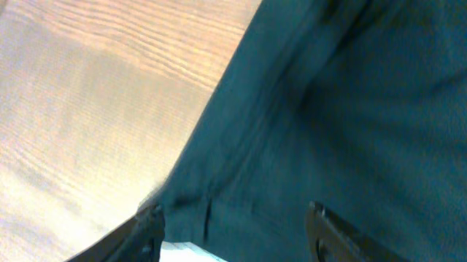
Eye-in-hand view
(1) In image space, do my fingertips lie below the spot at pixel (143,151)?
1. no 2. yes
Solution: 2
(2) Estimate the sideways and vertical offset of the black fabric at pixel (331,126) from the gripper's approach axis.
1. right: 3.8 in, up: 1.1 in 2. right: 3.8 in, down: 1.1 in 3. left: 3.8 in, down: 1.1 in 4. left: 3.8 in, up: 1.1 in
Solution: 2
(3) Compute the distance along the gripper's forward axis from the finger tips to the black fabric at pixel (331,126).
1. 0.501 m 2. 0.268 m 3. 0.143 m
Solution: 3
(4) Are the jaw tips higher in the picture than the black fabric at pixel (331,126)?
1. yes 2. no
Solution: 2
